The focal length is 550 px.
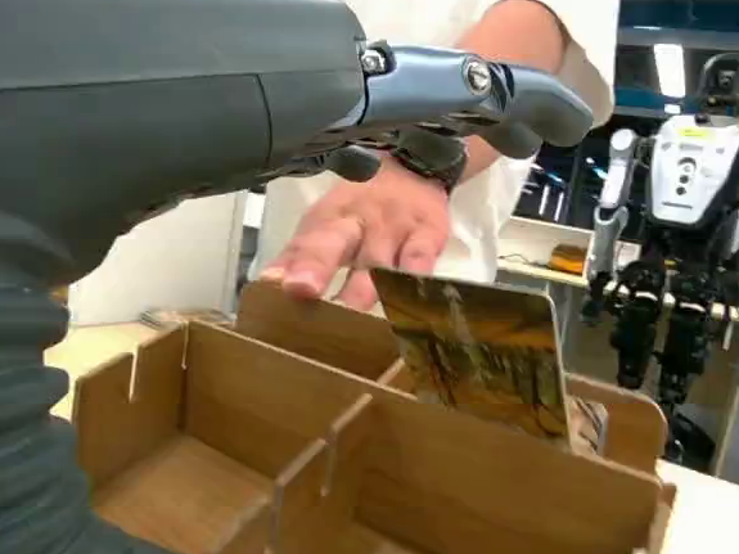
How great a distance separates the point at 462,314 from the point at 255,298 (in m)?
0.15

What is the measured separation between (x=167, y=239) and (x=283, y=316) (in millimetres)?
422

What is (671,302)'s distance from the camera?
180.6 cm

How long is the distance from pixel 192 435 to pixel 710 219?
1.83 metres

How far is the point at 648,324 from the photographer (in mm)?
1852

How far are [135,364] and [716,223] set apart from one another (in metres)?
1.88

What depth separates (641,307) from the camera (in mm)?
1862

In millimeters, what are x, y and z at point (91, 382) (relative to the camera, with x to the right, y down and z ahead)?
(-100, 39, 215)

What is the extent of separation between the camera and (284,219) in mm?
694

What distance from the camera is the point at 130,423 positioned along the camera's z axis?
0.23m

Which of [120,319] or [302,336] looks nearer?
[302,336]

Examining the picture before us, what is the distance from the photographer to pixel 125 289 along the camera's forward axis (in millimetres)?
613

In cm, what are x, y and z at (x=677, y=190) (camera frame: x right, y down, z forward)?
(100.5, -28.3, 167.8)

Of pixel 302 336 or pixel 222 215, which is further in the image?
pixel 222 215

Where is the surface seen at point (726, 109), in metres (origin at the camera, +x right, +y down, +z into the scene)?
(1.180, -0.556, 1.676)

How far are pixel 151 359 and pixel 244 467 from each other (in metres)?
0.06

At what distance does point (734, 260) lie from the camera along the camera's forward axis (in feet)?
5.47

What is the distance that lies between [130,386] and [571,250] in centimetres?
280.4

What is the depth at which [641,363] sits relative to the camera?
1891mm

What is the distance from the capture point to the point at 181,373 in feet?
0.84

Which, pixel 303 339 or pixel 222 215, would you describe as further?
pixel 222 215
